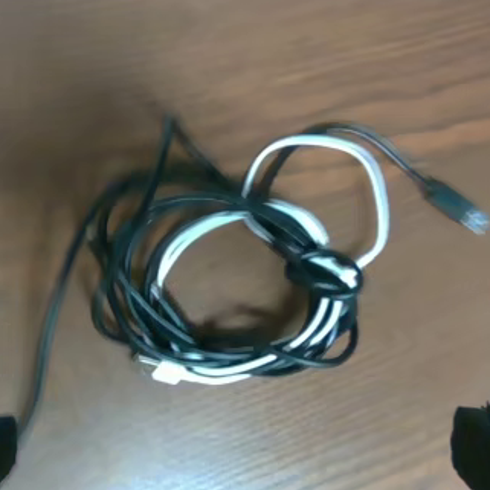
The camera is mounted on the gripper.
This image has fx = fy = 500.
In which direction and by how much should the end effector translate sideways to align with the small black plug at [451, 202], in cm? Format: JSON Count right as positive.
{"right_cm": 14.5}
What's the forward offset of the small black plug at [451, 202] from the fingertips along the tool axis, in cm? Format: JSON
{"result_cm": 24.2}
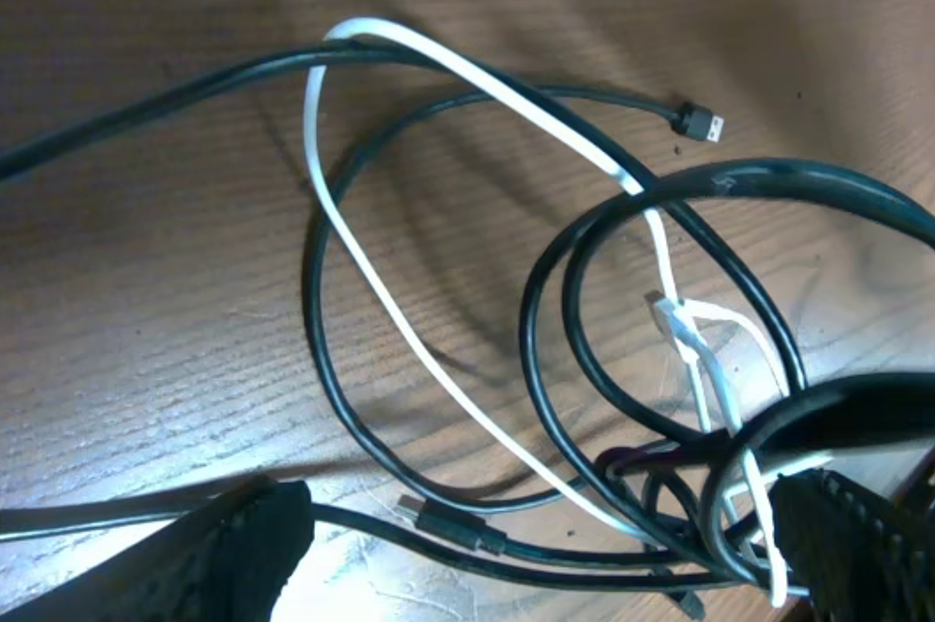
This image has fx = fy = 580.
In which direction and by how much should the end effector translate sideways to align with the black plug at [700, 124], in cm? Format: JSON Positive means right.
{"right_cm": 7.4}
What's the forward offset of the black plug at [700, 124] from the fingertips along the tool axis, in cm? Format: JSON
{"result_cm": 21.1}
